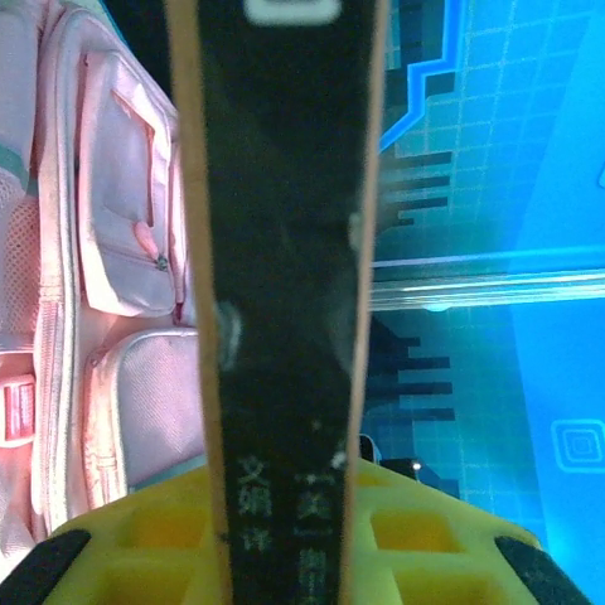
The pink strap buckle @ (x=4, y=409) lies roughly 19.3 centimeters from the fingertips.
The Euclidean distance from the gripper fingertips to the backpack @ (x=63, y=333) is 19.9 centimeters.
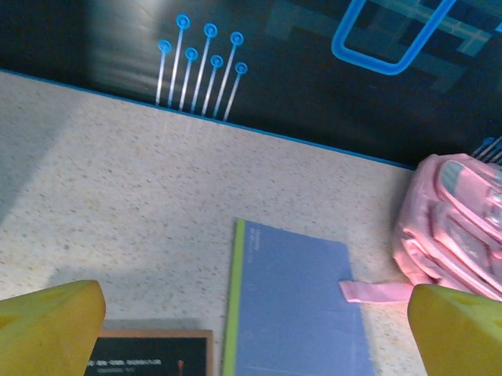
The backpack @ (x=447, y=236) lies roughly 36.7 centimeters from the fingertips.
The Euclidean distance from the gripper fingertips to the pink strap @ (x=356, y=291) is 29.9 centimeters.
